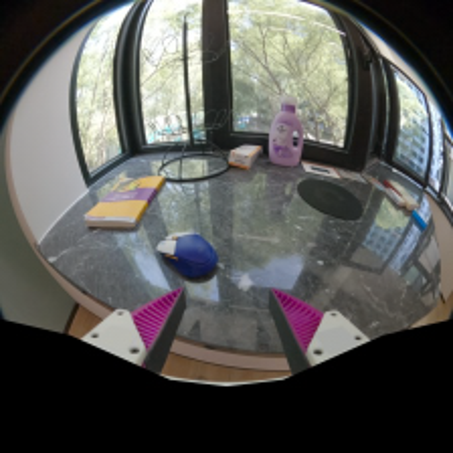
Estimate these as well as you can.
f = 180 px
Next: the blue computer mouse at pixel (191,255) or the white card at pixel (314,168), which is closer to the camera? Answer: the blue computer mouse
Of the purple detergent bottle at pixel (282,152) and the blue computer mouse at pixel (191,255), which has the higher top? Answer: the purple detergent bottle
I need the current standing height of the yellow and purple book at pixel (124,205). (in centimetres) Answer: 2.4 centimeters
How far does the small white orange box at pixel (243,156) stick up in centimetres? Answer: 5.7 centimeters
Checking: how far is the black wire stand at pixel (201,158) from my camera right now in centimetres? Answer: 68.4 centimeters
